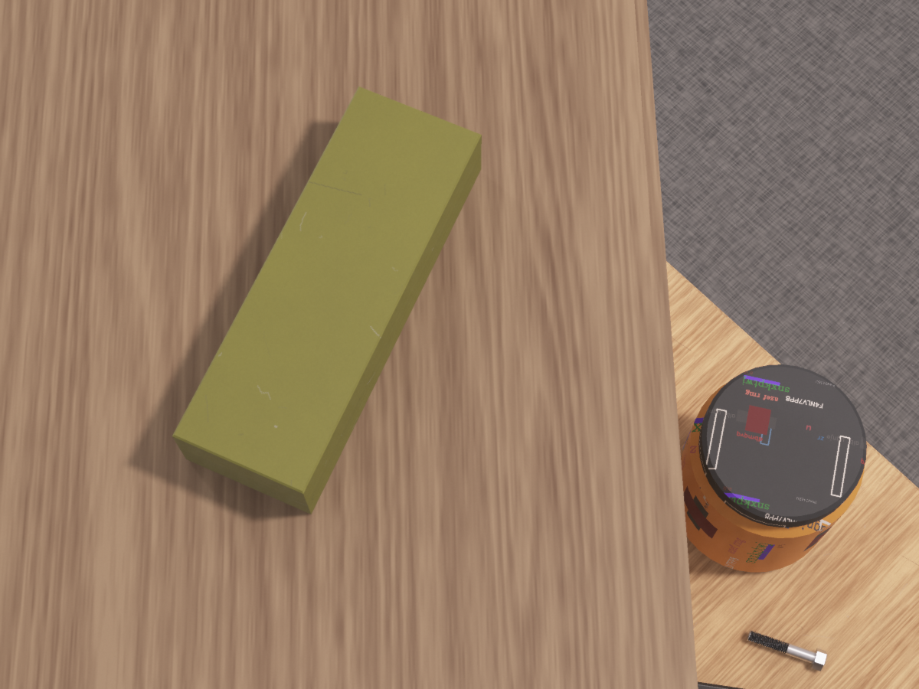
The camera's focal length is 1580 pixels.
Q: The point at [234, 183] is how far from the camera? Give it in mm. Format: JSON
A: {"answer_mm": 485}
Q: how far away is the point at [81, 341] from the camera in this shot
Give it in mm. Format: JSON
A: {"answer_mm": 468}
Q: between the block at pixel [331, 300] and the jar at pixel [770, 467] which is further from camera
Format: JSON
A: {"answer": "jar"}
Q: Could you tell me how far apart the point at [81, 341] and the point at [234, 183] really are? Give it in mm. Format: JSON
A: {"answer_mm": 67}
Q: Depth reading at the point at [808, 516]? Give it in mm. Format: JSON
A: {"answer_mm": 724}
Q: Estimate how far from the lens the bolt at pixel [791, 650] is. Give it in mm. Format: JSON
A: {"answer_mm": 795}
